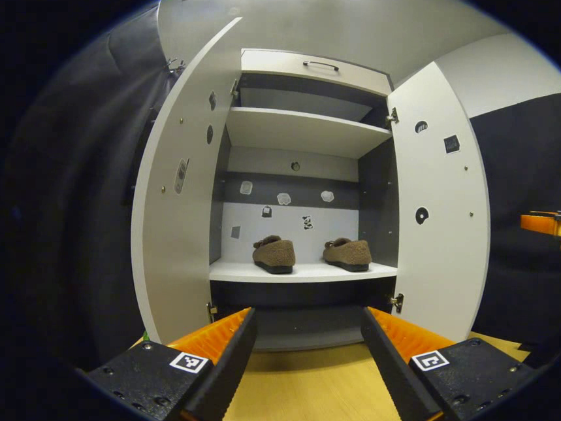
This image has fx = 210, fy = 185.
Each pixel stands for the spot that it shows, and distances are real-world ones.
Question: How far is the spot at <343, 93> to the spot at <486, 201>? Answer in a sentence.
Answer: The spot at <343, 93> and the spot at <486, 201> sit about 21.2 inches from each other.

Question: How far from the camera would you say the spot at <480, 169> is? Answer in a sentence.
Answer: Measured from the camera, the spot at <480, 169> is 8.8 inches away.

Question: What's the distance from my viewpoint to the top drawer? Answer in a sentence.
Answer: The range from the camera to the top drawer is 19.1 inches.

